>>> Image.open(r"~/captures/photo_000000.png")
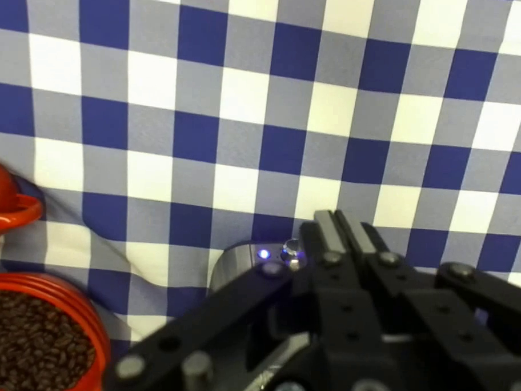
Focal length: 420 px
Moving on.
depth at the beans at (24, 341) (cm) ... 40.1
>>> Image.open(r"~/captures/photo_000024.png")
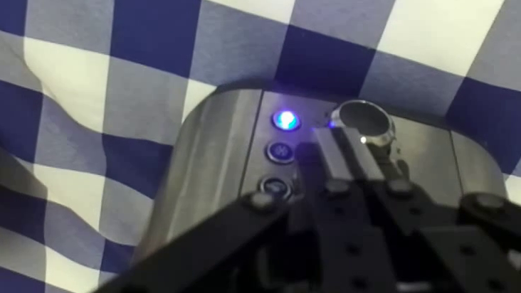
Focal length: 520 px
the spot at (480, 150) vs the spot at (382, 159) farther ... spot at (480, 150)
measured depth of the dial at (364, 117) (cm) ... 20.5
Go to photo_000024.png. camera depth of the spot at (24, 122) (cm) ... 28.7
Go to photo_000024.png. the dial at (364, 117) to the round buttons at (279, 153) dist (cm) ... 3.6
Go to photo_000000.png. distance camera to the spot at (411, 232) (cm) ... 43.2
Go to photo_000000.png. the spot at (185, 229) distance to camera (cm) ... 41.4
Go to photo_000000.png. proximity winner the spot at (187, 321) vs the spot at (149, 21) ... spot at (187, 321)
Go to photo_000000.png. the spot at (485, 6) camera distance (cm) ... 36.2
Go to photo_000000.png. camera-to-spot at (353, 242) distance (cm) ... 14.2
